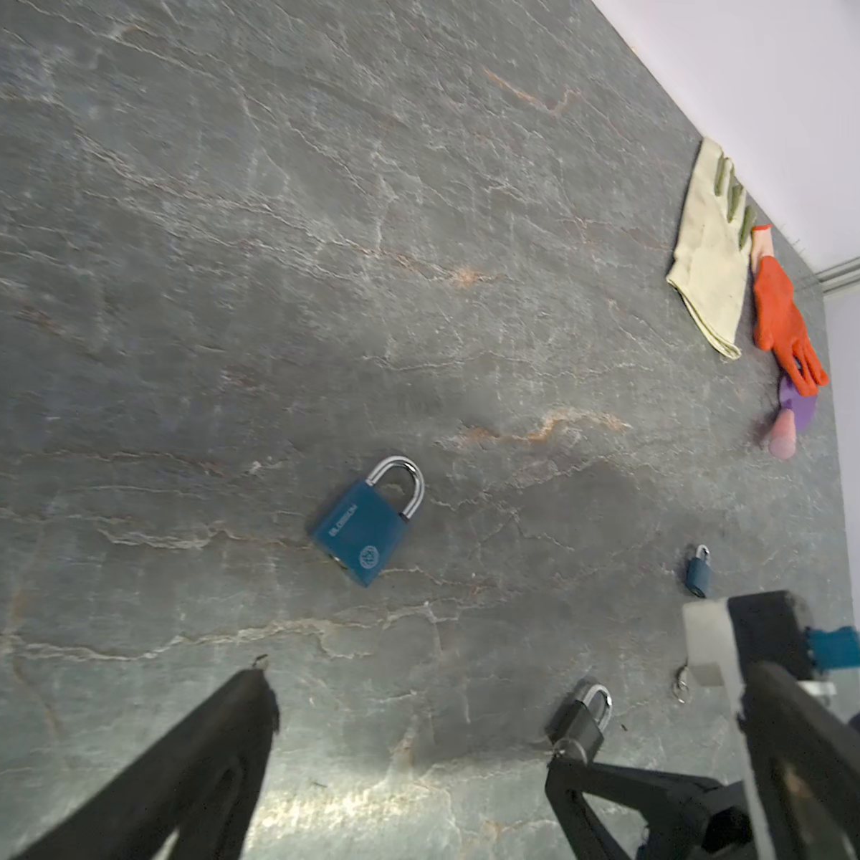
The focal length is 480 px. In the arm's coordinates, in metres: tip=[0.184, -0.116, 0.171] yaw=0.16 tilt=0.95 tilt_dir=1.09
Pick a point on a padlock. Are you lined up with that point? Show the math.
Padlock: pixel (362, 529)
Going straight down, the gripper lands at: (258, 621)
Offset right in the image ≈ 0.039 m
Offset up in the image ≈ 0.037 m
Image right, in the arm's axes = (cos(yaw), sin(yaw)) = (cos(0.16), sin(0.16)) = (0.987, 0.159)
Image up, in the arm's axes = (-sin(yaw), cos(yaw)) = (-0.159, 0.987)
Move = offset right × image right + offset up × image up = 0.039 × (0.987, 0.159) + 0.037 × (-0.159, 0.987) = (0.033, 0.043) m
New position = tip + move = (0.184, -0.116) + (0.033, 0.043) = (0.217, -0.073) m
Length of the move = √(0.033² + 0.043²) = 0.054 m
Lined up (within 0.02 m)? 0.054 ≥ 0.02, so no
